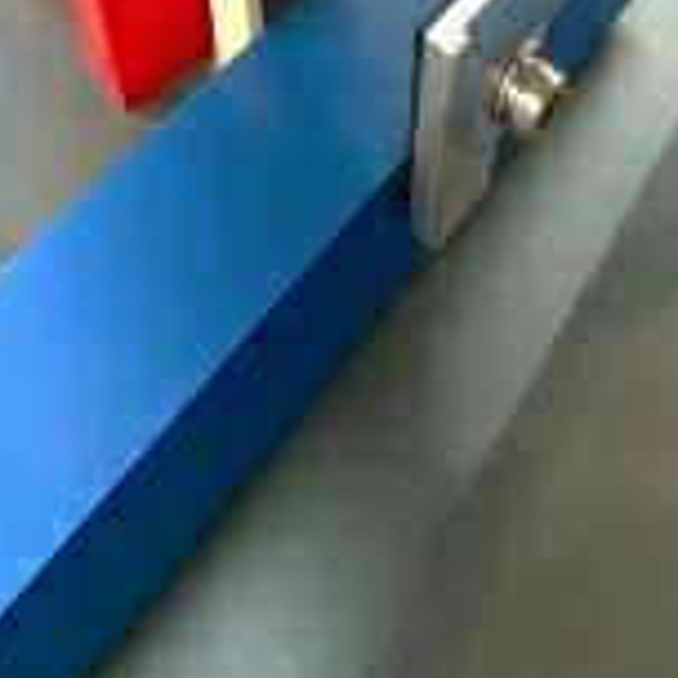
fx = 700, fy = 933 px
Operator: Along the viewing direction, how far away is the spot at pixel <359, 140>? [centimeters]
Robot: About 12.5 cm from the camera.
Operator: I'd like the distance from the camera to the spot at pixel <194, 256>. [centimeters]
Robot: 11.6 cm or so.
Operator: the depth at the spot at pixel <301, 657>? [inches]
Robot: Looks like 5.2 in.
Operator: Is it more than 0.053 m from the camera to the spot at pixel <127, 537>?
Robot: yes
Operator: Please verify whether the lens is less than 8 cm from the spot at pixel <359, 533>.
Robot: no
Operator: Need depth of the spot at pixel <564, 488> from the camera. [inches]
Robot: Approximately 4.7 in.
